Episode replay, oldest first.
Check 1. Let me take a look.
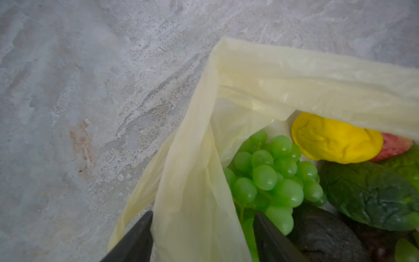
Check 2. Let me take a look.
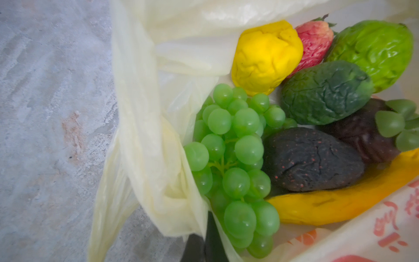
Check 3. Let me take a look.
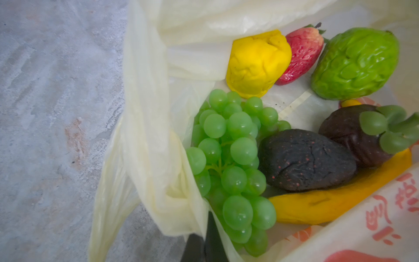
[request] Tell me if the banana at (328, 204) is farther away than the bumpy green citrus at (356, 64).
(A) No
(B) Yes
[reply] A
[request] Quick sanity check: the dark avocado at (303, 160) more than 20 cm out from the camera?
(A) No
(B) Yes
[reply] A
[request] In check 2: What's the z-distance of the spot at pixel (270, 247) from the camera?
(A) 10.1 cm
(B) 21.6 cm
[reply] A
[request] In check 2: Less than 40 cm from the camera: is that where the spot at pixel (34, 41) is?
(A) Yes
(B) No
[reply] A
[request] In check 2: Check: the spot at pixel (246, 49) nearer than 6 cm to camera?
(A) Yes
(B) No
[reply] B
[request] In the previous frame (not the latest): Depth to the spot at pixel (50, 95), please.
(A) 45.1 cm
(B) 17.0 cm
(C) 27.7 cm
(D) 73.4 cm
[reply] B
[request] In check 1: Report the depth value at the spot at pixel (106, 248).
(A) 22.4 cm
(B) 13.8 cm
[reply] B
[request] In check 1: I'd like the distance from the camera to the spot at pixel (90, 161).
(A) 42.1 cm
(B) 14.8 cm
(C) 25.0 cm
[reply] B
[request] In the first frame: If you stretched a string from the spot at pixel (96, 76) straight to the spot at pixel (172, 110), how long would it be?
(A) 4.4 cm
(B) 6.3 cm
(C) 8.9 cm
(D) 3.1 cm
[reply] C
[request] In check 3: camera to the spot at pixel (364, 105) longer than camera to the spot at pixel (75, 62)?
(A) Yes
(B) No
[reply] B
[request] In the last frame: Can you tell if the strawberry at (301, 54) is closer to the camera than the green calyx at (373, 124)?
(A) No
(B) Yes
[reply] A
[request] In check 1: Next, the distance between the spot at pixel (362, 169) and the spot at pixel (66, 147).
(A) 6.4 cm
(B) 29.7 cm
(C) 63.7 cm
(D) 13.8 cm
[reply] B
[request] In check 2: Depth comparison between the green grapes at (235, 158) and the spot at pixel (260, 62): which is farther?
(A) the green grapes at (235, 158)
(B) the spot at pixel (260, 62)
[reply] B
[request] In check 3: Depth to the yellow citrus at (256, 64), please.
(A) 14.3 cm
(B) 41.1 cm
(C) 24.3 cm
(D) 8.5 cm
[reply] A
